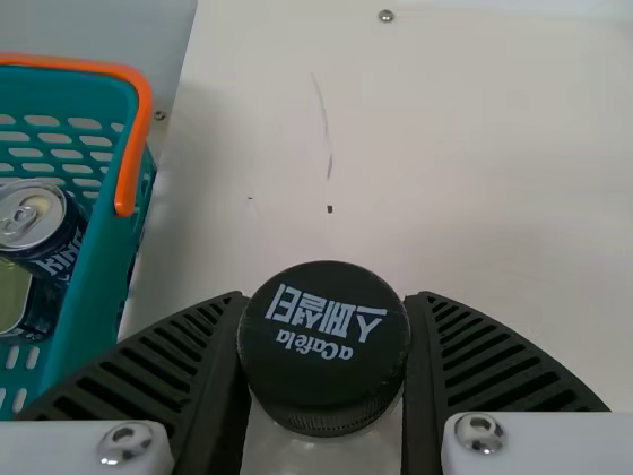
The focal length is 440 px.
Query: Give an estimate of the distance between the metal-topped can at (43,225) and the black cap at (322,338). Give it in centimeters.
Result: 28.0 cm
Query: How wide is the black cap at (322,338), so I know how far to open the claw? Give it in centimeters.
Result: 3.7 cm
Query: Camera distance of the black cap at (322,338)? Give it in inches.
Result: 3.9 in
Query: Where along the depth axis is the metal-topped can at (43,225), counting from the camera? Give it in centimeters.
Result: 28.8 cm
